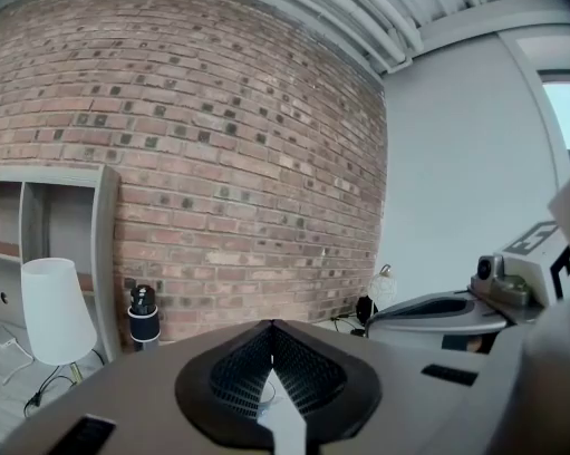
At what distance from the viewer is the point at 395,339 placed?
3.80 inches

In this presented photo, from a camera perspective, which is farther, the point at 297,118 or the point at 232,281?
the point at 297,118

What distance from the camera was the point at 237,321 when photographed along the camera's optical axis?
23.37 inches

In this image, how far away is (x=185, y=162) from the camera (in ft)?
1.543

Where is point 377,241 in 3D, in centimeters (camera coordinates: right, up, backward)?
(62.5, -8.6, -106.9)

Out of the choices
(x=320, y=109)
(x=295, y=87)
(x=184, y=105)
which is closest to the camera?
(x=184, y=105)

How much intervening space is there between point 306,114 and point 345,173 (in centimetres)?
34.8

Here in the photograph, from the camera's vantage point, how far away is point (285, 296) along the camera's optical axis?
0.705 meters

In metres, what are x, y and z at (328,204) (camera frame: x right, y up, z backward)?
(0.207, 0.110, -0.796)

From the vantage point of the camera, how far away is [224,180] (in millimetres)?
541

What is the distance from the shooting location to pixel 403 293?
2.968 ft

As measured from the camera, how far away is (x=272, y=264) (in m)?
0.661

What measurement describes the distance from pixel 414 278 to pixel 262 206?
3.233ft

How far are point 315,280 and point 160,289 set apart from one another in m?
0.659

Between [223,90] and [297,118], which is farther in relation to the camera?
[297,118]

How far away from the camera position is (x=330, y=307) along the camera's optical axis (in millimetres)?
876

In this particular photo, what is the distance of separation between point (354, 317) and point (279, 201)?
84.4 centimetres

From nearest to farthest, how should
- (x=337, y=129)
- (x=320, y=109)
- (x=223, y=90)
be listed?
(x=223, y=90), (x=320, y=109), (x=337, y=129)

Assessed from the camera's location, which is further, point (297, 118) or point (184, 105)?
point (297, 118)

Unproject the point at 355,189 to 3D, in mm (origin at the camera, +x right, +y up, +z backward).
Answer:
(387, 215, -898)

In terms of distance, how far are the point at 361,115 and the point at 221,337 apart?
1247 millimetres

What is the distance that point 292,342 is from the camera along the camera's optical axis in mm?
78

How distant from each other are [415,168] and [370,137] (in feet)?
1.155
